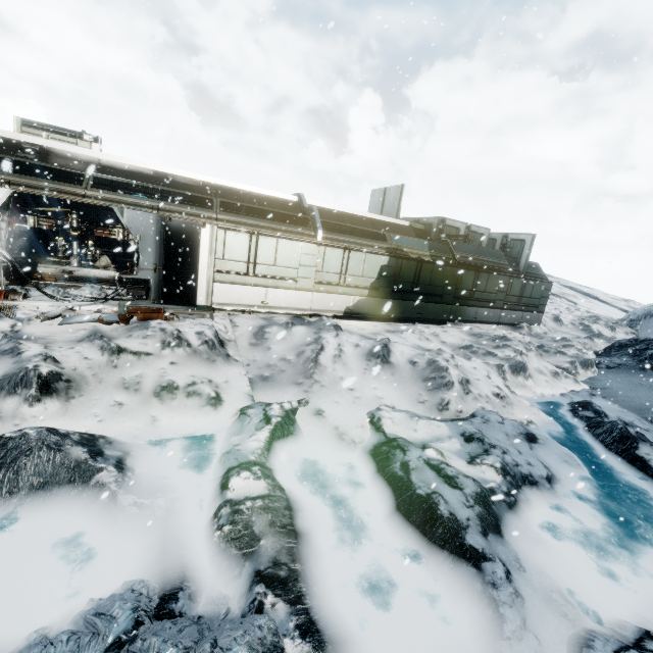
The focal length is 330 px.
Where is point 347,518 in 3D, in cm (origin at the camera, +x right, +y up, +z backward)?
(32, -293, -497)

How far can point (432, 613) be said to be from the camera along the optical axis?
148 inches

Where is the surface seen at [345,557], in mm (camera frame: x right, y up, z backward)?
(249, -3050, -4309)

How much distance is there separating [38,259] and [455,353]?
18798 millimetres

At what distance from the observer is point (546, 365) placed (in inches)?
503

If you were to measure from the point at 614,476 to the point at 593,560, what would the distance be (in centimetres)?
331

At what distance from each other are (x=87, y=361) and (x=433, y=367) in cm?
841

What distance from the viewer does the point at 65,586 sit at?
350 centimetres

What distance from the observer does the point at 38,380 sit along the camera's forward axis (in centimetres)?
556

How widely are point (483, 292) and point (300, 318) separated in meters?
9.67

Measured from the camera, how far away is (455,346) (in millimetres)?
12844

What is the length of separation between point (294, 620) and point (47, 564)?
2.90 meters

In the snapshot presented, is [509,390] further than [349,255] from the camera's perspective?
No

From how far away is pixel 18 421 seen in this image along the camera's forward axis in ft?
17.4

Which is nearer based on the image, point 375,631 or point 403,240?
point 375,631

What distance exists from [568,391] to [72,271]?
20698 millimetres

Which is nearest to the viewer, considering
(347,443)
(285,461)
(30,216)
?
(285,461)

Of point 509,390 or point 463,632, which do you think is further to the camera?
point 509,390

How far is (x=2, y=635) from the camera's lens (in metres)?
3.01

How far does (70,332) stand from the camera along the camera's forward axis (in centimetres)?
788

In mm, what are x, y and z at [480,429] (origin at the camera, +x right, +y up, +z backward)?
(3529, -2357, -7504)

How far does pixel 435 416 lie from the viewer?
806cm

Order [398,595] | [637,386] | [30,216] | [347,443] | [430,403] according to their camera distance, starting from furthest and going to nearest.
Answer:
[30,216]
[637,386]
[430,403]
[347,443]
[398,595]
